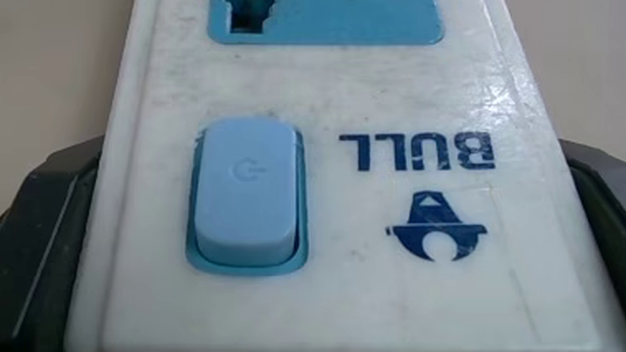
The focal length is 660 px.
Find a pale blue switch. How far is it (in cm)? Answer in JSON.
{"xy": [245, 218], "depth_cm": 6.7}
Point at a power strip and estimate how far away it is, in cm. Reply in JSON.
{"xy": [341, 256], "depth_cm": 6.7}
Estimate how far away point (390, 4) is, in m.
0.10
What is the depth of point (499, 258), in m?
0.07
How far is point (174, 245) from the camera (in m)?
0.07
